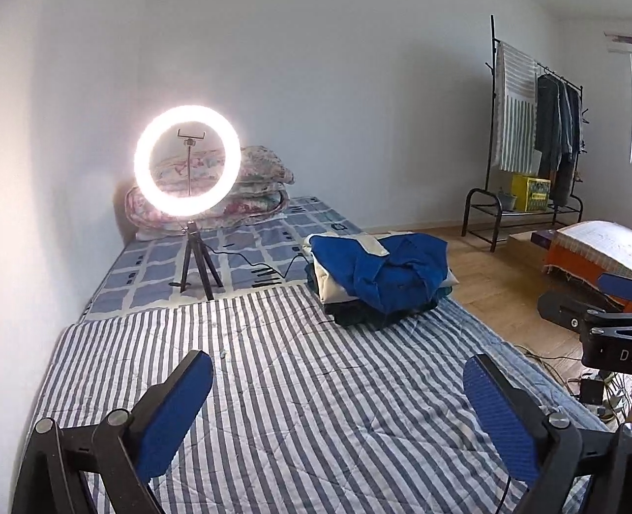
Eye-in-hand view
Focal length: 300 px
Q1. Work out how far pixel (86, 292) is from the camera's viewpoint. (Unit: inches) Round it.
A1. 27 inches

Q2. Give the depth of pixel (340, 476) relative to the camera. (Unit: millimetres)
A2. 290 millimetres

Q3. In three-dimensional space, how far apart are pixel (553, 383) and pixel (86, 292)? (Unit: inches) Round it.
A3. 43 inches

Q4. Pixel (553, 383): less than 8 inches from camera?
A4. no

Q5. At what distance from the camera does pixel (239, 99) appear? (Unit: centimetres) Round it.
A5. 140 centimetres

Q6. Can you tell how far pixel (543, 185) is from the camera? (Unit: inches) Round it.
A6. 70 inches

